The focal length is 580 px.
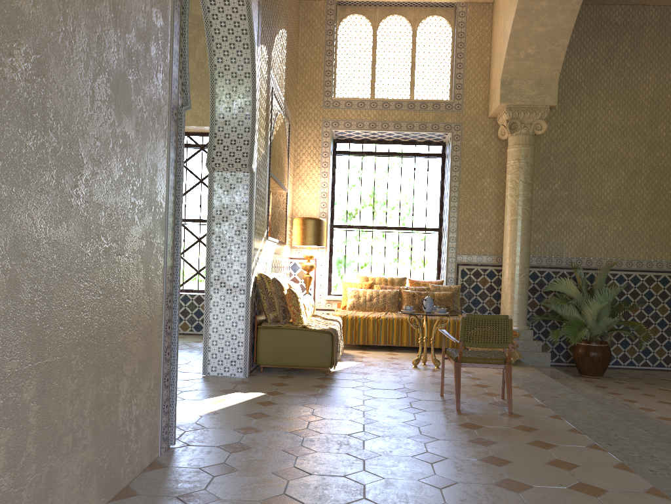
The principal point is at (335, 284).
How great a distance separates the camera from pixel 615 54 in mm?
13310

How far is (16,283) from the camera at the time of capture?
2879 mm

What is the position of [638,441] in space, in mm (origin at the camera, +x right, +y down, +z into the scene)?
(3194, 1657, 6114)

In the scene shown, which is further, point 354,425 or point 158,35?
point 354,425

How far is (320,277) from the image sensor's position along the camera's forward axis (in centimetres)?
1374

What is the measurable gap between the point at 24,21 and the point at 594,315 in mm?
11310

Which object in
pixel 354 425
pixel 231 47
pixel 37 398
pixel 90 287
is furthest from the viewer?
pixel 231 47

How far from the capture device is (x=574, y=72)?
13.4 m

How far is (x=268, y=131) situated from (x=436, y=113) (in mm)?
5127

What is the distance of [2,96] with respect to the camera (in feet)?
8.91

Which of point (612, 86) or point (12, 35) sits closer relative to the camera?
point (12, 35)

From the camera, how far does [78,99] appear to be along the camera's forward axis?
11.3 feet

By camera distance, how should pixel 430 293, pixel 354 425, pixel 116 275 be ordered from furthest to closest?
pixel 430 293, pixel 354 425, pixel 116 275

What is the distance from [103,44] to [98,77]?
0.76 ft

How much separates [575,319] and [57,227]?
10.5 m

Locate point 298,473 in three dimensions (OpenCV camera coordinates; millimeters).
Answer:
(-305, 1557, 4787)

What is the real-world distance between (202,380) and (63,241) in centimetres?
546

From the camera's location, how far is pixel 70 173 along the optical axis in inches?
133

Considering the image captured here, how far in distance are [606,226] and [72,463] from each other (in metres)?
12.9

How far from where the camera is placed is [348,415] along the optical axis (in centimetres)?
675

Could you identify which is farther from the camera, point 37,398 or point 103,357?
point 103,357

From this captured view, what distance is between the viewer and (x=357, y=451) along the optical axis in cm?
542

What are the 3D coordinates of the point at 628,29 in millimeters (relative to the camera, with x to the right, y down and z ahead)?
(6709, -5832, 13275)
